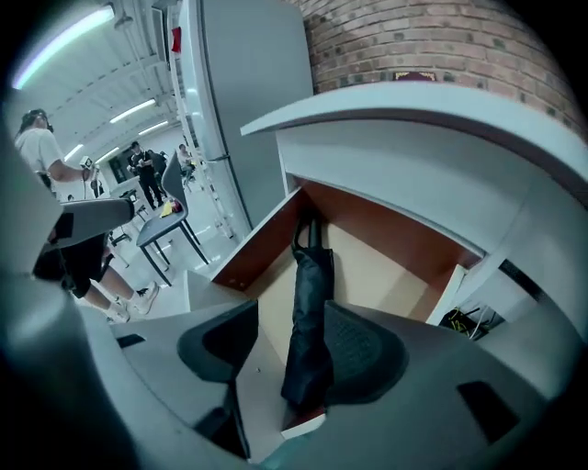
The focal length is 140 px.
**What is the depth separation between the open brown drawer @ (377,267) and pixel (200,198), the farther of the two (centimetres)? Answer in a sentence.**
From the viewpoint, pixel (200,198) is farther than the open brown drawer @ (377,267) by approximately 200.1cm.

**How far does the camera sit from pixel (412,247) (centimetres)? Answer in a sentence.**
Pixel (412,247) lies at roughly 14.9cm from the camera.

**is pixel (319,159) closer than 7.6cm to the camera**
nope

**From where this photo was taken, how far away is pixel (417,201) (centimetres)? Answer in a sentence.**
The picture puts pixel (417,201) at a depth of 10.0cm.

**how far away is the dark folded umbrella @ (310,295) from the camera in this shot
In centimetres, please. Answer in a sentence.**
From where the picture was taken, the dark folded umbrella @ (310,295) is about 20.0cm away.

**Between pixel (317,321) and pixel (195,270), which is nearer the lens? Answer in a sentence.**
Looking at pixel (195,270) and pixel (317,321), what sits nearer the lens is pixel (317,321).

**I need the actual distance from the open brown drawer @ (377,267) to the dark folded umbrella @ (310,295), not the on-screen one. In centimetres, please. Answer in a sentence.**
The straight-line distance between the open brown drawer @ (377,267) and the dark folded umbrella @ (310,295) is 12.7cm.

